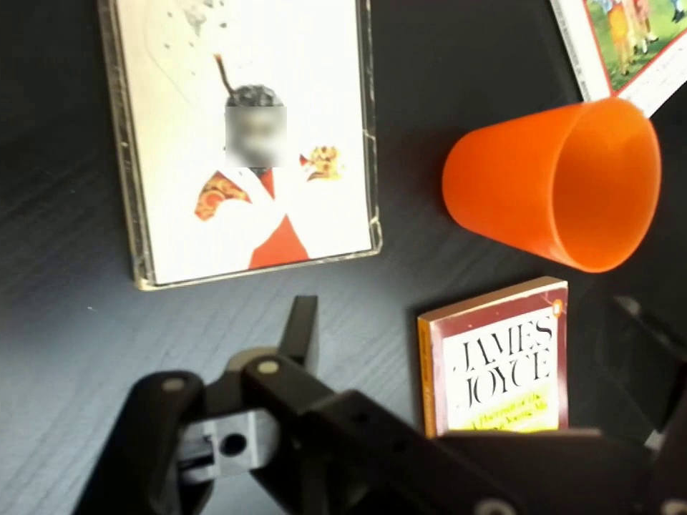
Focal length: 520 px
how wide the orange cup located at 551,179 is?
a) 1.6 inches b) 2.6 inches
b)

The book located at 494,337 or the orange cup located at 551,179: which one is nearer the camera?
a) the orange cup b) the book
a)

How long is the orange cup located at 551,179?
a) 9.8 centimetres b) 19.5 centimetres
a)

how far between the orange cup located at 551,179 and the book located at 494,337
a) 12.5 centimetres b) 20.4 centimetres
a)

